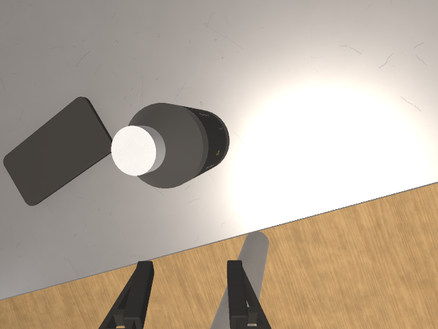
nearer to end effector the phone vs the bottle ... The bottle.
